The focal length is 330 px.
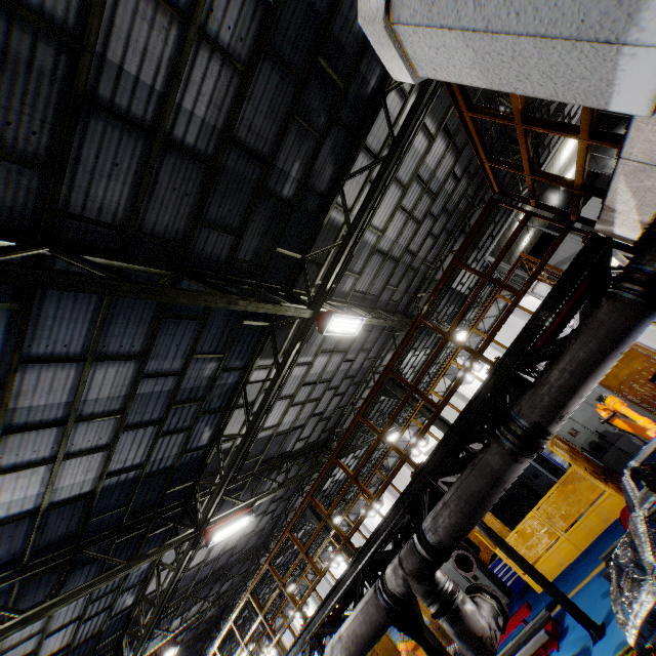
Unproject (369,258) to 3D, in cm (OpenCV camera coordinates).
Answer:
(128, -213, 1010)

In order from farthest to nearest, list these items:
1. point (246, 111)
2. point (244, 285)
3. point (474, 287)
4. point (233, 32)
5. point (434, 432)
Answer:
point (434, 432), point (474, 287), point (244, 285), point (246, 111), point (233, 32)

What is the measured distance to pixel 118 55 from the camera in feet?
12.9

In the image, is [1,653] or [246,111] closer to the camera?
[246,111]

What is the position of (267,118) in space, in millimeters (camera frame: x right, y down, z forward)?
(-1039, -3570, 5586)

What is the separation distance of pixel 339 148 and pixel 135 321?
17.7 feet

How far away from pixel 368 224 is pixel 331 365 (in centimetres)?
552

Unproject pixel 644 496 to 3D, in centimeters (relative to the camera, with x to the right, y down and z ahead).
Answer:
(442, 236, 459)

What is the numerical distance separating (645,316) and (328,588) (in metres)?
41.0

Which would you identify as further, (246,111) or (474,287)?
(474,287)

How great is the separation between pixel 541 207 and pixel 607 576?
8.24 metres

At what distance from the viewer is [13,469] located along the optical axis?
5785 millimetres

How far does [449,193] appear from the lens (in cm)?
1152

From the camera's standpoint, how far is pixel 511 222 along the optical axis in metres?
11.5

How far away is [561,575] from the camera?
32.3 ft

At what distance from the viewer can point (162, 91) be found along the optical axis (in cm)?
441

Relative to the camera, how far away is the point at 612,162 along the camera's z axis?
2230 centimetres

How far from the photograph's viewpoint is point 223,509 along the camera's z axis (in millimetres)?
12789

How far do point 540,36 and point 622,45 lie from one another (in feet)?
0.95

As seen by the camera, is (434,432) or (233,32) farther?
(434,432)

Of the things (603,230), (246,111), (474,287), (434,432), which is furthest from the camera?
(434,432)

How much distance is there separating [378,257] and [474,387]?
20402 millimetres

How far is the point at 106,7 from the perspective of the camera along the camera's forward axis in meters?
3.65
